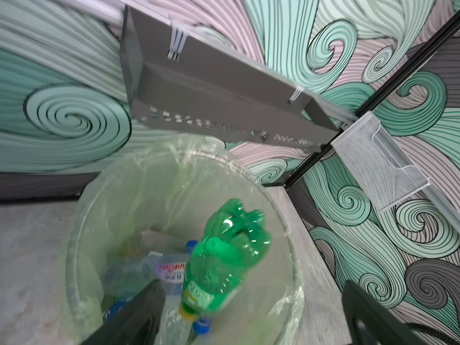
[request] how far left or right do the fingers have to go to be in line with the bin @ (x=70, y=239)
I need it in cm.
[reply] Left 15 centimetres
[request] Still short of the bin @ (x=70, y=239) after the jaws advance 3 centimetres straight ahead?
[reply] Yes
